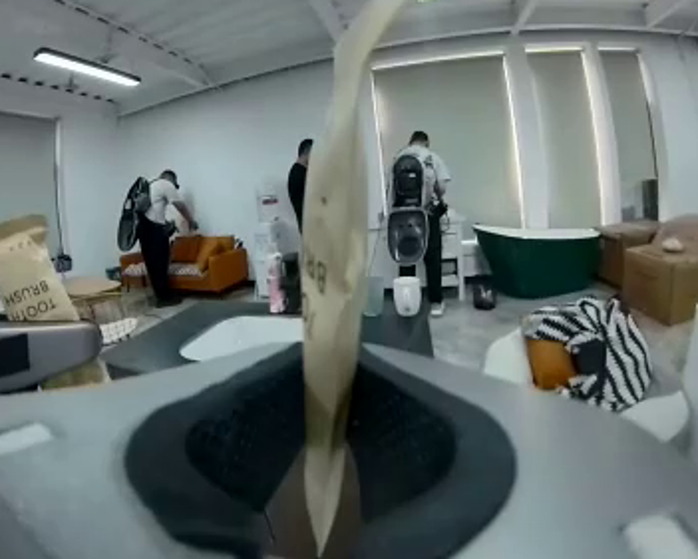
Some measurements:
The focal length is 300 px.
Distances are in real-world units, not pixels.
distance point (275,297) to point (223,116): 12 feet
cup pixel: (406,297)
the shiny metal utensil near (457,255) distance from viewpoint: Shiny metal utensil not visible
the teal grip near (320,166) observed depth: Can't see any teal grip
